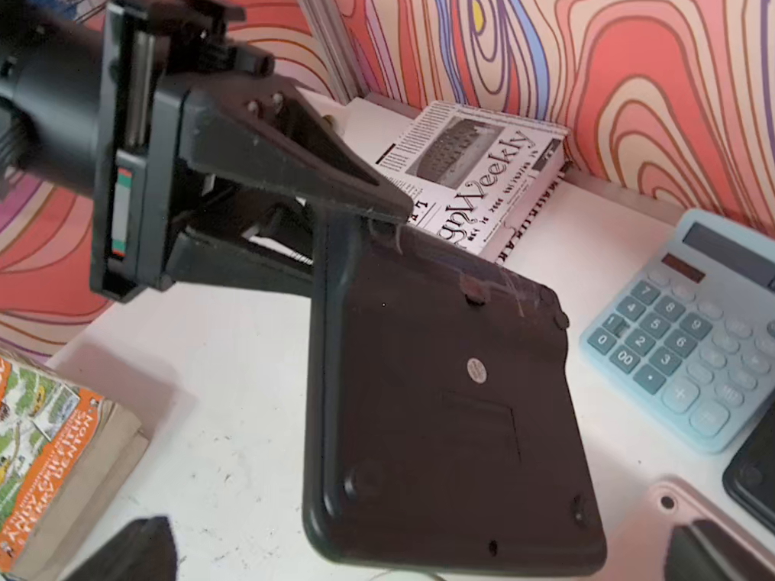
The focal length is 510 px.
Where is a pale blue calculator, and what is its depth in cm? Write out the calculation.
Pixel: (707, 330)
Endpoints: (645, 409), (773, 241)
Span in pixels = √((773 - 645)² + (409 - 241)²) = 211 px
Physical span ≈ 15.1 cm
Depth = focal length × physical span / span in pixels = 510 × 15.1 / 211 = 36.5 cm
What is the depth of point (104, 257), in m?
0.185
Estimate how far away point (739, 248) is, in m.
0.391
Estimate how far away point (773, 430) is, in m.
0.328
